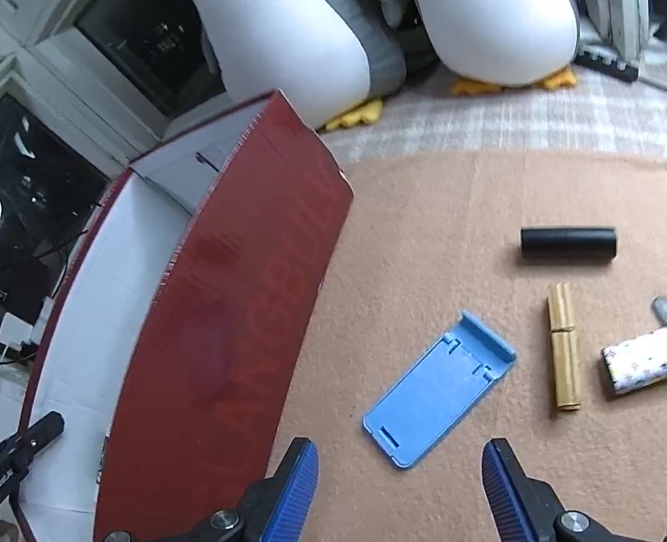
Prompt: How far from the camera would you say the surface at column 487, row 248 is?
a. 351 millimeters b. 204 millimeters
Response: b

Prompt: Give me the depth of the surface at column 296, row 248.
a. 105 millimeters b. 490 millimeters c. 226 millimeters d. 1061 millimeters
Response: c

Prompt: depth from camera for the surface at column 140, row 398
a. 233 millimeters b. 139 millimeters c. 83 millimeters
Response: b

Prompt: If I'm looking through this camera, how far away is the surface at column 536, row 178?
a. 61 millimeters b. 396 millimeters c. 114 millimeters d. 212 millimeters
Response: d

